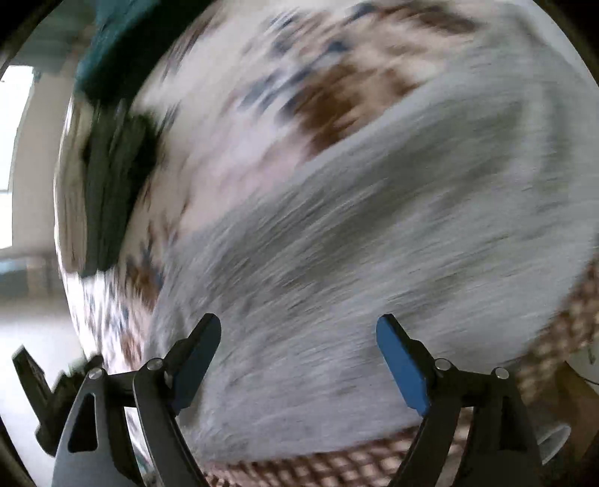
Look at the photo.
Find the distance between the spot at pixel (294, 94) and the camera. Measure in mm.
Around 223 millimetres.
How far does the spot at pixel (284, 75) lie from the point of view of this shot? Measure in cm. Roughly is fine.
Around 23 centimetres.
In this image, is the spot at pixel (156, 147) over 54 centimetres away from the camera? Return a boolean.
False
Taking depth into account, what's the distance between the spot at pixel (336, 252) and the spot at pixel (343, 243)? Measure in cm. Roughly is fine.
Around 1 centimetre.
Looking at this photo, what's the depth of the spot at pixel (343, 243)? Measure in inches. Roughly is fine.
Around 8 inches.
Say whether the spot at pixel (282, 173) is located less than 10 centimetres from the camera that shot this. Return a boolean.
False
